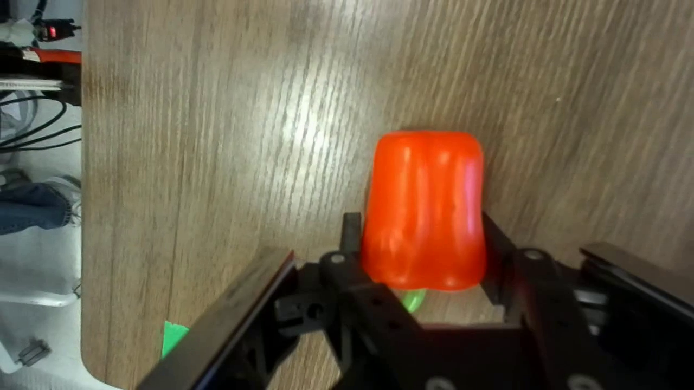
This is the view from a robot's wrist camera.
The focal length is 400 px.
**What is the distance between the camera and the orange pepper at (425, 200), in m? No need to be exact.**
0.14 metres

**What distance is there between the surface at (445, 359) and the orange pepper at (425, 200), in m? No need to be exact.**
0.07 metres

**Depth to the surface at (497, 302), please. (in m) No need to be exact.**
0.14 metres

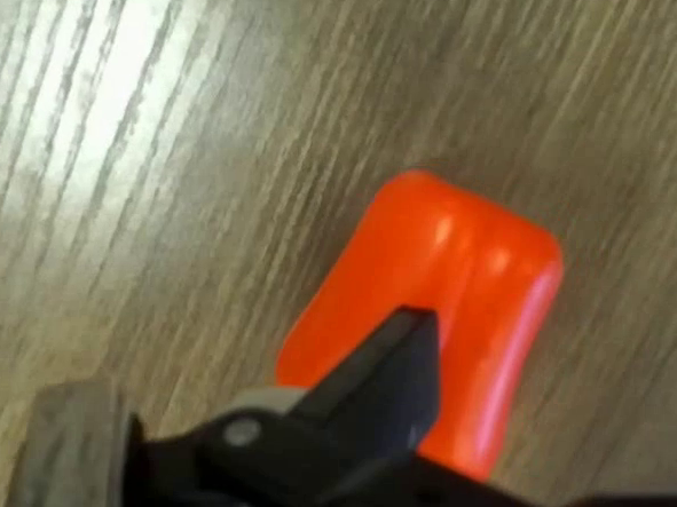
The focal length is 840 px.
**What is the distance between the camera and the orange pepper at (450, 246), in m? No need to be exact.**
0.16 metres

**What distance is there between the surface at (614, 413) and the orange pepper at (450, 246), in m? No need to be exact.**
0.08 metres

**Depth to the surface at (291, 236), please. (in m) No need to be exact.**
0.20 metres

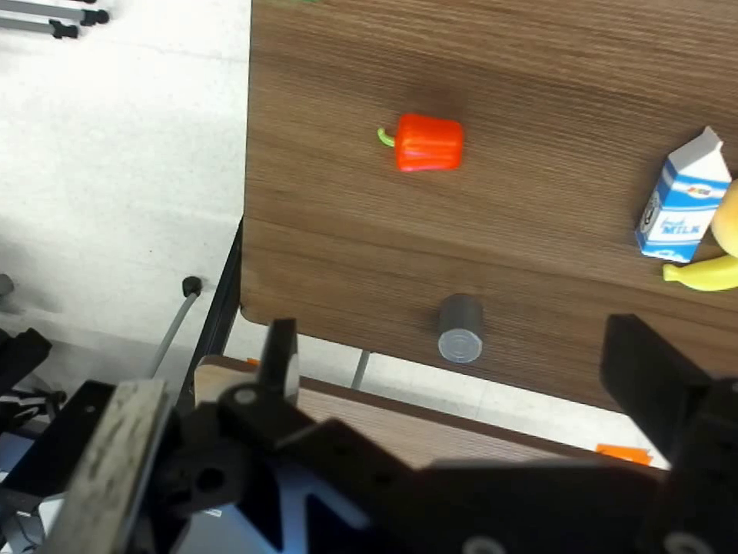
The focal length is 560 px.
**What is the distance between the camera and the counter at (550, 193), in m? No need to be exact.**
0.54 metres

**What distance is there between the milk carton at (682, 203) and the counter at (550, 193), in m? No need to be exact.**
0.12 metres

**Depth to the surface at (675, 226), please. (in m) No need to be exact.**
0.46 metres

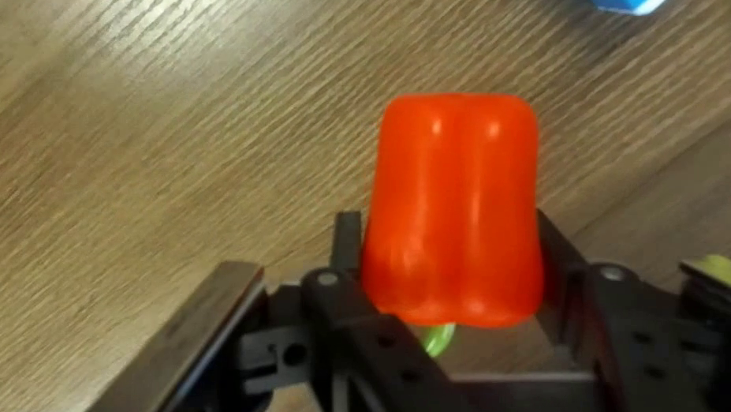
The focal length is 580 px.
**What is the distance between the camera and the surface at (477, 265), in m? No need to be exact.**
0.14 metres

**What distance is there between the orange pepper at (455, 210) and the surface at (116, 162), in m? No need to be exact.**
0.16 metres

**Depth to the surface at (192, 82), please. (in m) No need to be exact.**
0.23 metres

